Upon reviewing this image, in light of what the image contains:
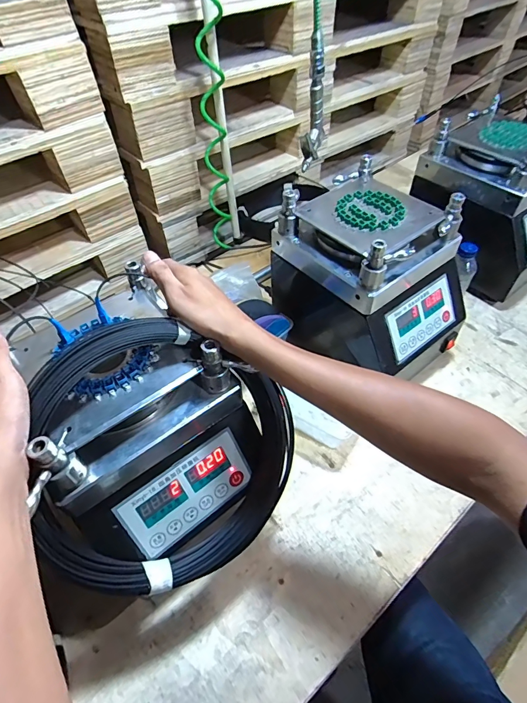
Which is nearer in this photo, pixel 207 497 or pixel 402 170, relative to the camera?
pixel 207 497

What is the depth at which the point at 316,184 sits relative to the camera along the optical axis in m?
1.15

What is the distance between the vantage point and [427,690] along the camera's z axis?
20.74 inches

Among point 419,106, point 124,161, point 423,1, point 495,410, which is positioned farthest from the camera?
point 419,106

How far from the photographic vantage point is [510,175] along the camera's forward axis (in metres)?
0.71

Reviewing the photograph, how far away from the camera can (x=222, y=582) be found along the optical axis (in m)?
0.52

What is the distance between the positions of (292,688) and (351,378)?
38.5cm

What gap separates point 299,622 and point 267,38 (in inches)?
46.62

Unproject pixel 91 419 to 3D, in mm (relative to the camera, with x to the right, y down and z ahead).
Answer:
(-167, 66, 372)

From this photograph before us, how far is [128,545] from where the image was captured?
419 mm

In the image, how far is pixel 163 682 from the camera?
17.84 inches

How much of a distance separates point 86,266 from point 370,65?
108.5 cm

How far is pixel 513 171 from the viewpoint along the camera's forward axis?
2.273 ft

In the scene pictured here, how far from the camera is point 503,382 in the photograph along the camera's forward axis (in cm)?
71.5

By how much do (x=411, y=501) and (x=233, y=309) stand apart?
0.41 metres

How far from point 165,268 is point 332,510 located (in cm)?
42.2

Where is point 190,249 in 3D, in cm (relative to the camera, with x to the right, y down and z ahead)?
(-19.8, -27.4, 103.2)

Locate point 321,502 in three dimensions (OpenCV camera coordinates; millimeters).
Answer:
(89, 229, 582)

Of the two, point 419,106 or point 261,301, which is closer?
point 261,301

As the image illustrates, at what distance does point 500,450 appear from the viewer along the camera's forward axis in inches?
11.85

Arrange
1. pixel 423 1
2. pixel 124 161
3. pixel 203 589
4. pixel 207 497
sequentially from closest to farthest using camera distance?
pixel 207 497 < pixel 203 589 < pixel 124 161 < pixel 423 1

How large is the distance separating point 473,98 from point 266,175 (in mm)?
1183

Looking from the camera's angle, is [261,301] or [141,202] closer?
[261,301]
